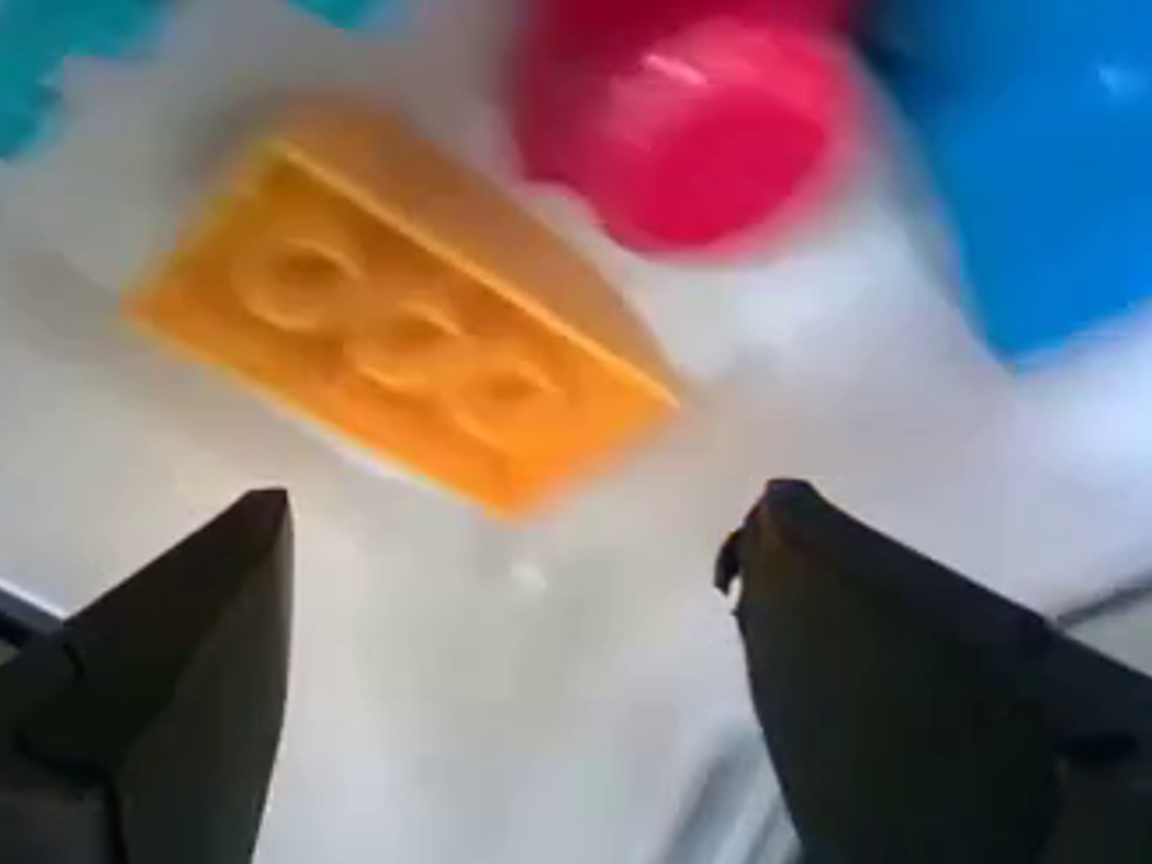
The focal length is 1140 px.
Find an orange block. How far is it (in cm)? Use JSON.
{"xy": [400, 341], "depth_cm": 13.5}
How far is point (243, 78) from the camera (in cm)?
13.4
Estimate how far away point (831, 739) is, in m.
0.084
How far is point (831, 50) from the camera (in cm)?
10.0
